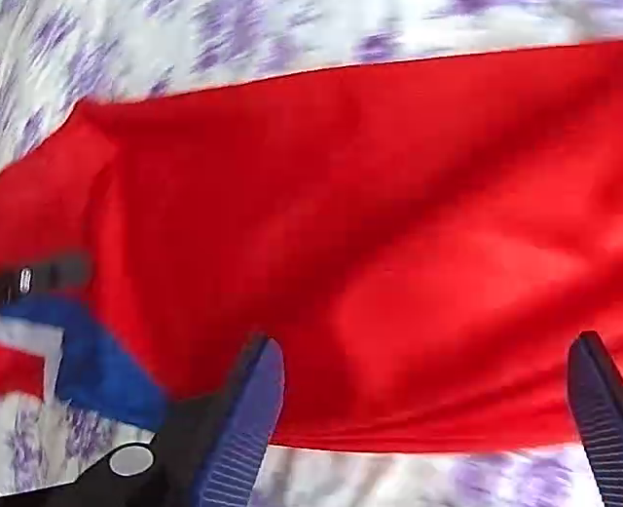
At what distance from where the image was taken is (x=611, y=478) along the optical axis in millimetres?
82

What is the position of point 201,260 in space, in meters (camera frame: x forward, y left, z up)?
(0.272, 0.051, -0.004)

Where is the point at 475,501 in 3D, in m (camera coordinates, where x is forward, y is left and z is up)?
(0.176, -0.049, -0.080)

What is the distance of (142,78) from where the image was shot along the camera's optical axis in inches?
13.79

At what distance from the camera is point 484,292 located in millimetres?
181

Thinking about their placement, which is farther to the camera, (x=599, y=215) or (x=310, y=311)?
(x=310, y=311)

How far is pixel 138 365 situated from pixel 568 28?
0.244 m

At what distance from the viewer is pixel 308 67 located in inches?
10.22

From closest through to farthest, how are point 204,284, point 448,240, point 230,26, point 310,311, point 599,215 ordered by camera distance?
1. point 599,215
2. point 448,240
3. point 310,311
4. point 204,284
5. point 230,26

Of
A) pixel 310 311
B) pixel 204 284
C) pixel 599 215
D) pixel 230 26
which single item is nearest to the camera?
pixel 599 215

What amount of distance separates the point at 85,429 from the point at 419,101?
0.829 feet

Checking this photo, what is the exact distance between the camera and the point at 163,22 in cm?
35.1

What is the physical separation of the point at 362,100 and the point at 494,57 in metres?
0.057

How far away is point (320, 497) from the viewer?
8.19 inches

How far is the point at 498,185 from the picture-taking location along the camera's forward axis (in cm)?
18.5

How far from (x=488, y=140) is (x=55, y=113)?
335 mm

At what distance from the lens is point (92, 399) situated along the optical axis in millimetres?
309

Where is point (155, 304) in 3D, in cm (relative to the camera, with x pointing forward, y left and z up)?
(28.7, 7.7, -2.6)

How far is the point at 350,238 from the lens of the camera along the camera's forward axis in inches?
8.73

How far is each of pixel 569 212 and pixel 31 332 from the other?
34.1 cm

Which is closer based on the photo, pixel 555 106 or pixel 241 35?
pixel 555 106

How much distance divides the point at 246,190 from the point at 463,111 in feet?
0.338

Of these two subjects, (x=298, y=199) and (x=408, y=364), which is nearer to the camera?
(x=408, y=364)
